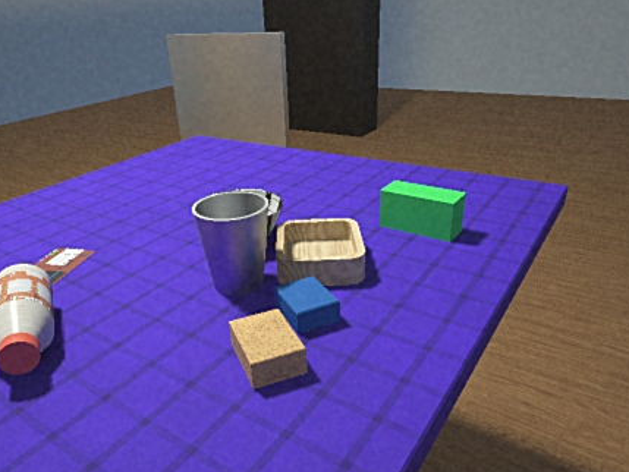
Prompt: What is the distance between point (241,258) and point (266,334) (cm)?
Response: 10.0 centimetres

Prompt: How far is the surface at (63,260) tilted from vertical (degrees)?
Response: 90 degrees

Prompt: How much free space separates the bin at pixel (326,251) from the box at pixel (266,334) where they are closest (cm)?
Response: 7.5 centimetres

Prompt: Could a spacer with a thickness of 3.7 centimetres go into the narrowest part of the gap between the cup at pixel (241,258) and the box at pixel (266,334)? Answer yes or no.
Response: yes

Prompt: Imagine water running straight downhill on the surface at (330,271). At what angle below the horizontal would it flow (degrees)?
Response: 90 degrees

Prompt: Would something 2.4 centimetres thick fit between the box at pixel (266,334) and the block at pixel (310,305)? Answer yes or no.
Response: no

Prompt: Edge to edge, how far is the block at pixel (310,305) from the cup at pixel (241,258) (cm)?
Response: 3.3 centimetres

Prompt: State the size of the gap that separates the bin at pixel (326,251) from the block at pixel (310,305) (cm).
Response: 1.7 centimetres

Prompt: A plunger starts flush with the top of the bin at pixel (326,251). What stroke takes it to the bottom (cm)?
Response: 2.2 centimetres

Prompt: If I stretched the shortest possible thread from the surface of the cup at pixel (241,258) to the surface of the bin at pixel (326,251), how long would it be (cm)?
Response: 1.1 centimetres

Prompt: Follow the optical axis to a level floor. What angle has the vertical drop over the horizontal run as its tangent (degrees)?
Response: 26 degrees

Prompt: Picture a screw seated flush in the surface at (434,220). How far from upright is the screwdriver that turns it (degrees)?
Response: 90 degrees

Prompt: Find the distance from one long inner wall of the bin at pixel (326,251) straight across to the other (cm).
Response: 7.5 centimetres

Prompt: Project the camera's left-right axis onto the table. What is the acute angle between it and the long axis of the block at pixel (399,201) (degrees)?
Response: 34 degrees

